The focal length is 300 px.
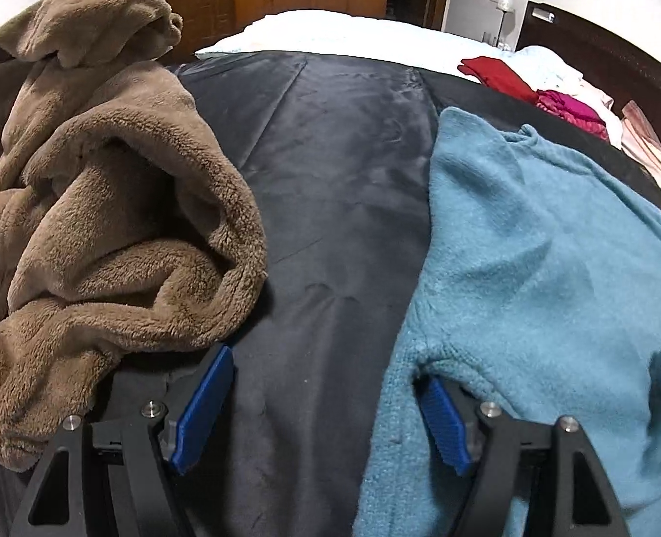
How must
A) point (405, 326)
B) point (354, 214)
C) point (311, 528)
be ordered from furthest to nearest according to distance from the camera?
point (354, 214) > point (405, 326) > point (311, 528)

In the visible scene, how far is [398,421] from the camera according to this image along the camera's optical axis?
0.103m

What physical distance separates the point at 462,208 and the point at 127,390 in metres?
0.214

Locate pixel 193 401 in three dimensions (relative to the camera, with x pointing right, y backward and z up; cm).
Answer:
(-4.0, -7.6, -3.9)

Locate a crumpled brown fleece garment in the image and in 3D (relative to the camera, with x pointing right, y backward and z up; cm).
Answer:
(96, 209), at (-10.0, -9.9, 2.6)

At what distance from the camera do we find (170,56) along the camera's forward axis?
2.670 metres

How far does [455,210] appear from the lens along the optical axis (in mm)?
175

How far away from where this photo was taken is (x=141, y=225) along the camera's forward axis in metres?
0.124

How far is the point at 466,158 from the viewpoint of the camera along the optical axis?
190 mm

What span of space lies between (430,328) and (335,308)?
0.154ft

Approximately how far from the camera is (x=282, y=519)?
0.087 metres

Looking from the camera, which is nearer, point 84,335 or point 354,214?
point 84,335

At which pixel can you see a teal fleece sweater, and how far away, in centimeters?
(545,254), 15.4 centimeters

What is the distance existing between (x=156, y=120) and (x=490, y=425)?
6.39 inches

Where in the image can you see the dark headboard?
(619, 67)

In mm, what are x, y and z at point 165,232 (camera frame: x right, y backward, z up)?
(-83, -135, 18)

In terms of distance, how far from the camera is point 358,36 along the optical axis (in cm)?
102.1

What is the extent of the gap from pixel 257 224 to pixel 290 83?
0.269 metres

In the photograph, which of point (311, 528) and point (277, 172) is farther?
point (277, 172)

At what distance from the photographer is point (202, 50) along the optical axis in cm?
70.3
